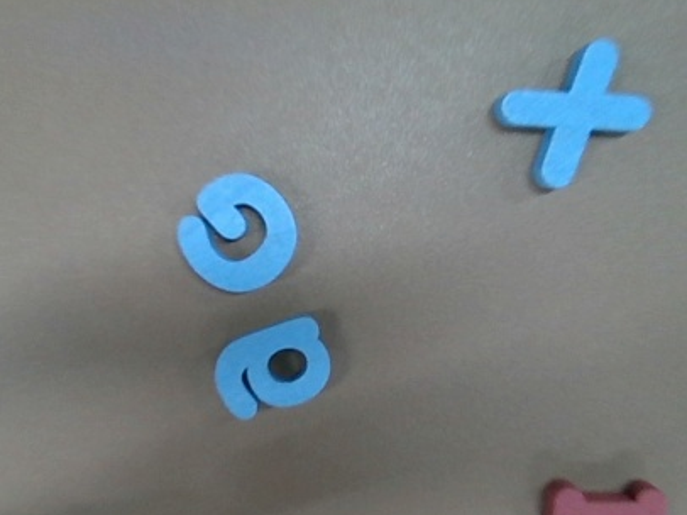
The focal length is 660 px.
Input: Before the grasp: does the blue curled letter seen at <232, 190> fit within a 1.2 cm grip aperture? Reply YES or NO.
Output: NO.
